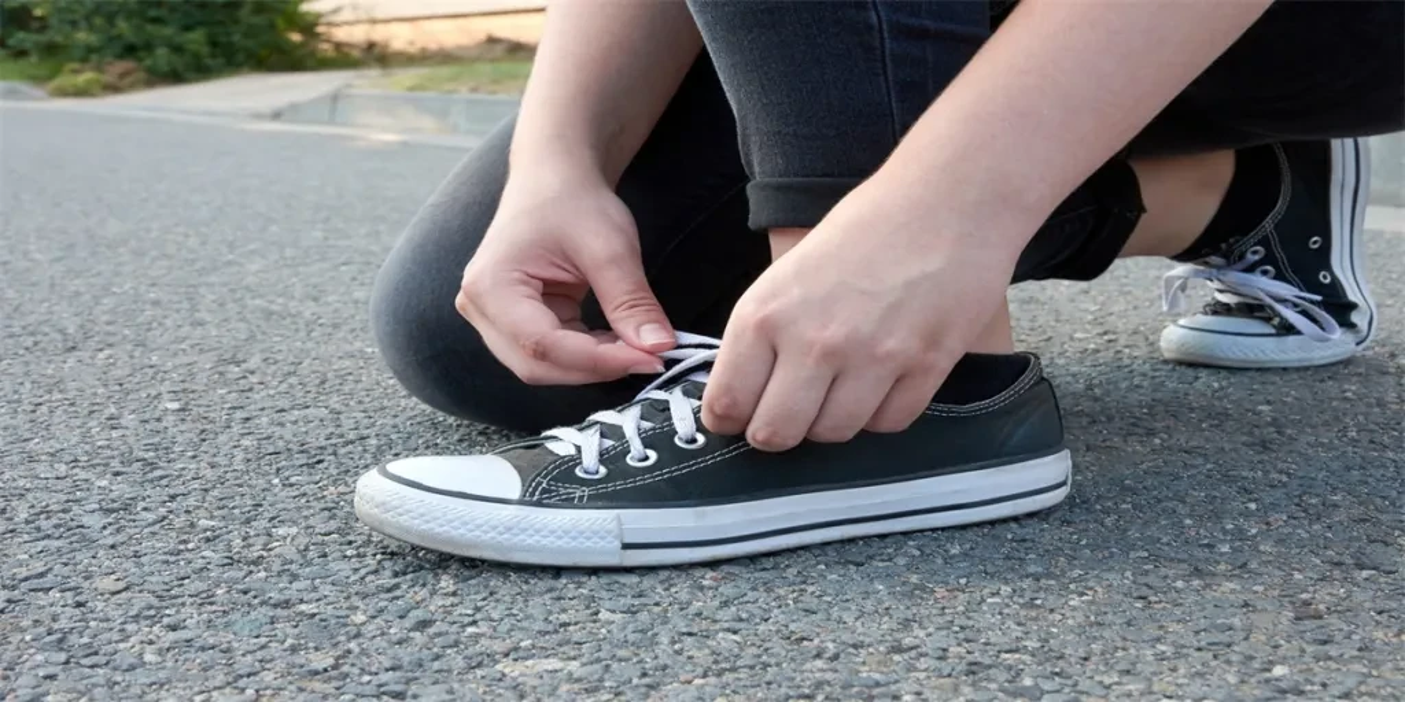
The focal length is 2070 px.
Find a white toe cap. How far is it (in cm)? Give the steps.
Position in the image: (461, 475)
Opposite edges: (386, 466), (522, 481)
Apparent span = sqrt((522 - 386)^2 + (481 - 466)^2) = 137 px
Real span: about 5.4 cm
Depth = focal length * real span / apparent span = 2070 * 5.4 / 137 = 81.6 cm
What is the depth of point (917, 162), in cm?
74.9
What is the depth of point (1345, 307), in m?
1.12
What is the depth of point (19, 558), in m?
0.83
